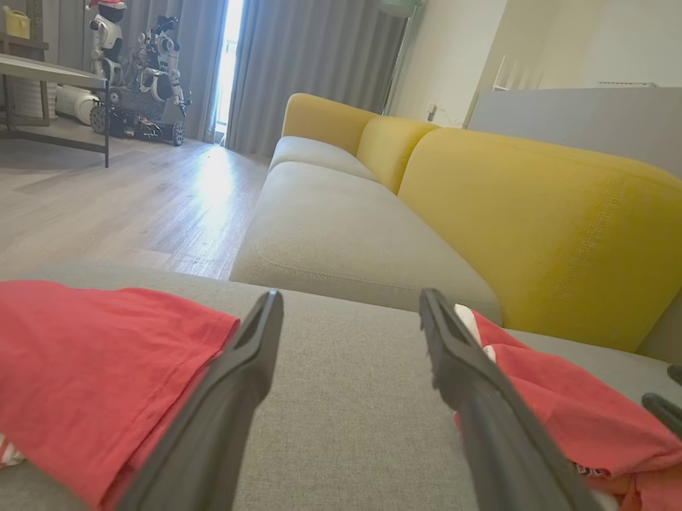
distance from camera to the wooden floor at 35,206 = 1.31 m.
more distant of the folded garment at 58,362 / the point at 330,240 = The point at 330,240.
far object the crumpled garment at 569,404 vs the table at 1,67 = The table.
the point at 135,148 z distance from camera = 2.54 m.
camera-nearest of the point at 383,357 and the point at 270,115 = The point at 383,357.
